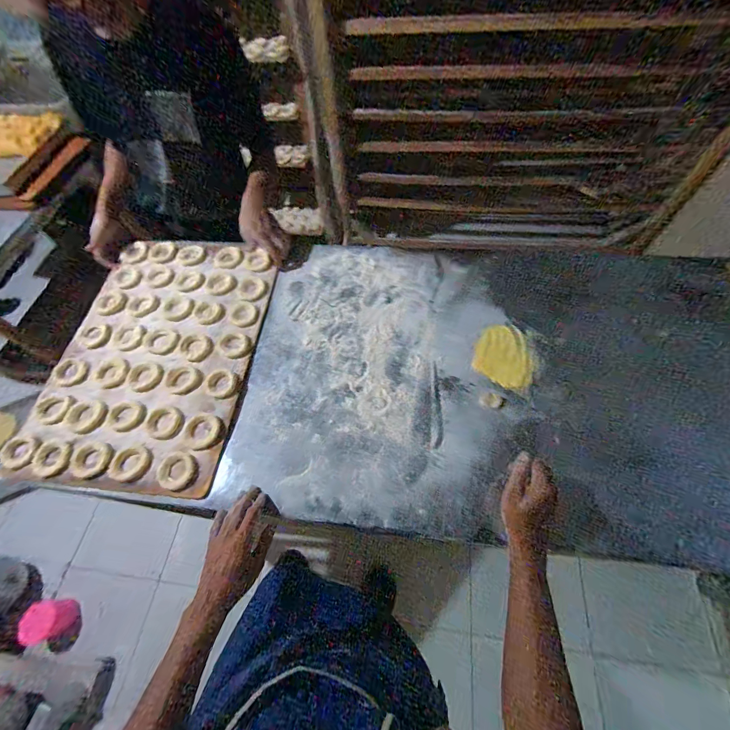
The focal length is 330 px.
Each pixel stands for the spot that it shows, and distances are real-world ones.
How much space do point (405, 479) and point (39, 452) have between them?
67.6cm

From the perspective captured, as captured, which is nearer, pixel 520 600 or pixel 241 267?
pixel 520 600

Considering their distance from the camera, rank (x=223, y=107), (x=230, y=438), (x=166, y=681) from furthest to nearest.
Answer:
(x=223, y=107), (x=230, y=438), (x=166, y=681)

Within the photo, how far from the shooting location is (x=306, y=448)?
0.604m

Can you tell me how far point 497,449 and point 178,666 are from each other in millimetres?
516

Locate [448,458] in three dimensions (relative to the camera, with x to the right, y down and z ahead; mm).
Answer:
(145, 162, 576)

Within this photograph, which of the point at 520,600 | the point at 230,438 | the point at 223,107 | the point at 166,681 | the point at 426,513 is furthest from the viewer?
the point at 223,107

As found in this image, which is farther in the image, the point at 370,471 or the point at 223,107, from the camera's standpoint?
the point at 223,107

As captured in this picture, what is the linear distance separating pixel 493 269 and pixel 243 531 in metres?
0.699

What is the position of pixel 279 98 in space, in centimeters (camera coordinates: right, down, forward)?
(-33.1, -102.8, 128.5)

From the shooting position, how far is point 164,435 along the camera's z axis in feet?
2.038

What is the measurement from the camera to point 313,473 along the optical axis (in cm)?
57.9

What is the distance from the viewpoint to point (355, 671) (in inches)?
17.40

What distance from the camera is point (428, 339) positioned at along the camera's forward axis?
0.694 metres

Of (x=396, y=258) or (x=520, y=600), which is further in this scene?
(x=396, y=258)

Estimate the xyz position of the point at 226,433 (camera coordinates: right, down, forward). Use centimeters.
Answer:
(-25.8, 12.8, 62.2)

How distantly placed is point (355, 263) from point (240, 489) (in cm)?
54.8

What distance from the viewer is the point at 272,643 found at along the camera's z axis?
44.3 cm

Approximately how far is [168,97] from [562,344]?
3.383 ft

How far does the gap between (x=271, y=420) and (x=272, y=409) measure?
0.079ft

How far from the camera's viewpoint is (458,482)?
0.553 m

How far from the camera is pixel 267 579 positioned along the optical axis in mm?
483

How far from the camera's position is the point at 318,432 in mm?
619
